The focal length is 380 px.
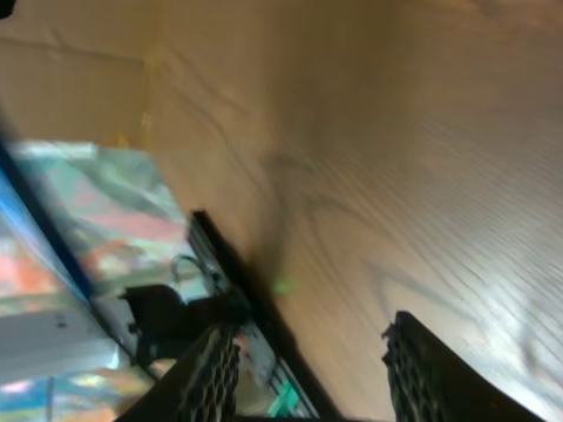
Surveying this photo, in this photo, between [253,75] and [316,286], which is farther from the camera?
[253,75]

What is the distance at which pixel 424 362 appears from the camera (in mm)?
73

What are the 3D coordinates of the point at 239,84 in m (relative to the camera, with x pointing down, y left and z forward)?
(-0.172, 0.056, 0.520)

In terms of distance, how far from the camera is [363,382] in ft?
1.206

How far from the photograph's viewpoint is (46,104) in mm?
794

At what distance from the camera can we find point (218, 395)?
89mm

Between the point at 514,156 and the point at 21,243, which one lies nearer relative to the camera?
the point at 514,156

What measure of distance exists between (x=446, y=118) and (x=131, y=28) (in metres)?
0.738

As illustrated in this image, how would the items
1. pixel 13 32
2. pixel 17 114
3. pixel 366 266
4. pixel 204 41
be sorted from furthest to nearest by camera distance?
pixel 17 114
pixel 13 32
pixel 204 41
pixel 366 266

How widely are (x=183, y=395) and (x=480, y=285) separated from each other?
0.835 feet

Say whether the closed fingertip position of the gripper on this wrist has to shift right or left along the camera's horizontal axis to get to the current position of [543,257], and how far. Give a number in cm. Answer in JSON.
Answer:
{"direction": "right", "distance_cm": 15.9}

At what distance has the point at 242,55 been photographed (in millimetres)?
512

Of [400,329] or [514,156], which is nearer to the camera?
[400,329]

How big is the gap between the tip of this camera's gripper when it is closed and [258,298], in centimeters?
43.2

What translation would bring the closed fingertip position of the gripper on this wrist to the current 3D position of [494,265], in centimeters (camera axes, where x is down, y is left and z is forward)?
(0.3, -14.2, 15.9)

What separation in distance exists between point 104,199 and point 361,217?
81.0cm

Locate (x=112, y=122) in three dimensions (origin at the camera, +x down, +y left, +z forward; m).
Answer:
(-0.200, 0.381, 0.872)

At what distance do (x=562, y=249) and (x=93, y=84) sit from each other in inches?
34.27

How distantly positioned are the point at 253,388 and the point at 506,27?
1.468 feet

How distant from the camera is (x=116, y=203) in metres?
0.995

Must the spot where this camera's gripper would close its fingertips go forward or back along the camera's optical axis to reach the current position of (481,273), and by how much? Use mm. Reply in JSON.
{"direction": "forward", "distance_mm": 166}

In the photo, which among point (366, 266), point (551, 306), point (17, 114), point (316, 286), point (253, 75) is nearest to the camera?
point (551, 306)

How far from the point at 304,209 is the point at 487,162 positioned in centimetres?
20.8

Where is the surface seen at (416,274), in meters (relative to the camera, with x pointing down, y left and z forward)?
(0.052, -0.111, 0.306)

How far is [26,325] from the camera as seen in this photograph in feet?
1.265

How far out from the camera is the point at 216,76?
22.64 inches

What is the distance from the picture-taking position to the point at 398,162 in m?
0.314
